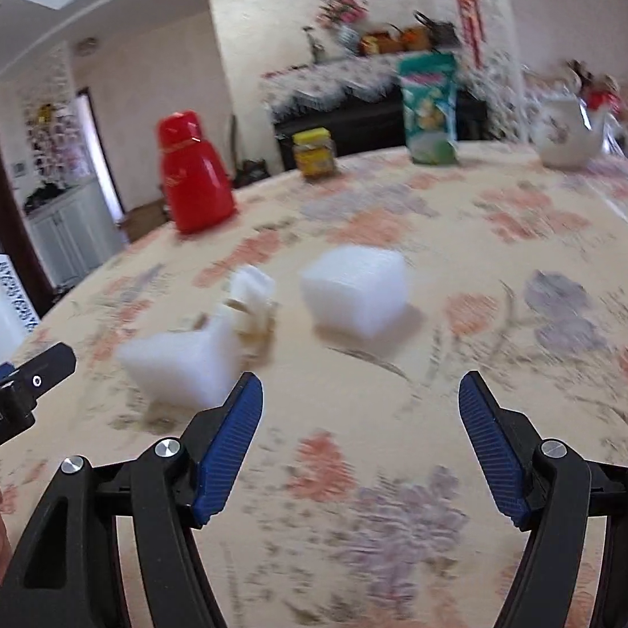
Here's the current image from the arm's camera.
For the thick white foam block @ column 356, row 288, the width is 8.9 cm.
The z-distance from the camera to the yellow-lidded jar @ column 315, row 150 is 71.4 cm.
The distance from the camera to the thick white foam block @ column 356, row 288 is 25.3 cm.
